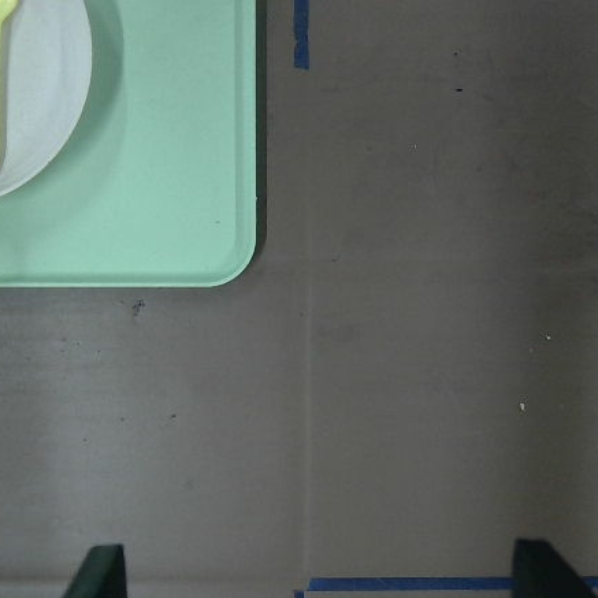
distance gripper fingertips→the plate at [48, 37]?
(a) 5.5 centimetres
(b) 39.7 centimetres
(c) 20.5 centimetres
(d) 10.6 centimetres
b
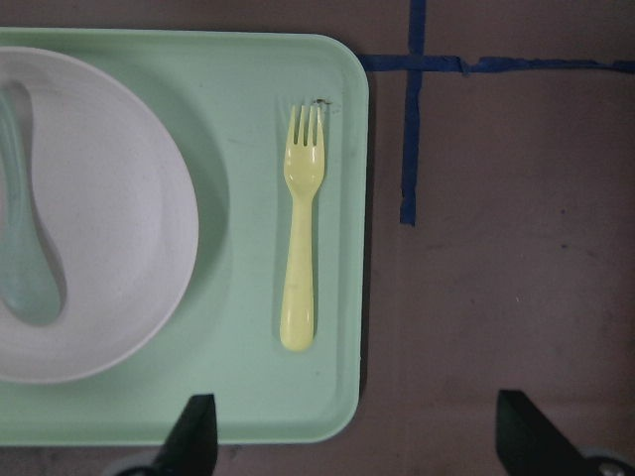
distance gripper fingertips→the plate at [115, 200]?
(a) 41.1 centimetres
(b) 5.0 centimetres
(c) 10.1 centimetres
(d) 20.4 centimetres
d
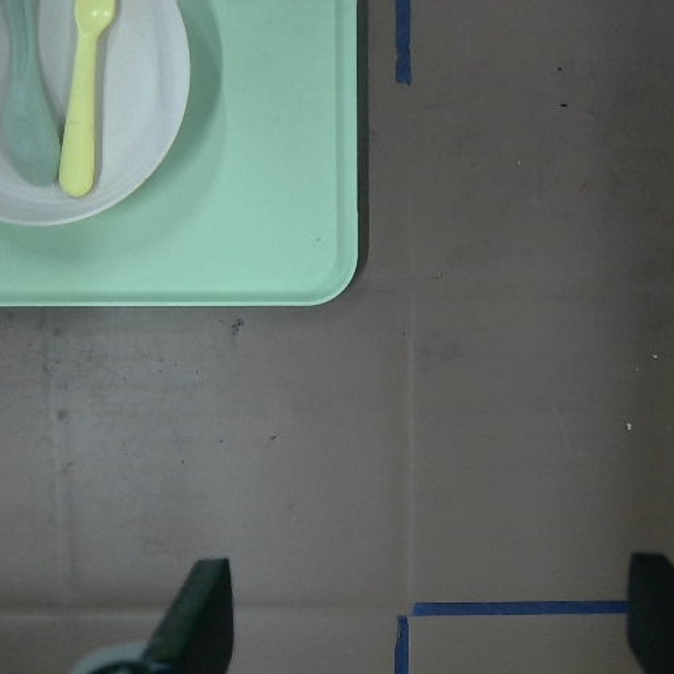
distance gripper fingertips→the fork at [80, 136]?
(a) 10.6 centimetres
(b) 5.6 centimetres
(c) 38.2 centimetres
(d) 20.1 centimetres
c
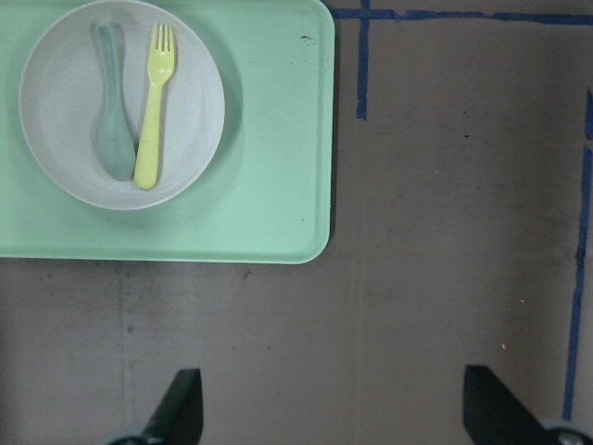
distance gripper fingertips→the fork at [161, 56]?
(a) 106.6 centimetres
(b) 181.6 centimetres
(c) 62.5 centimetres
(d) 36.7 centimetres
d
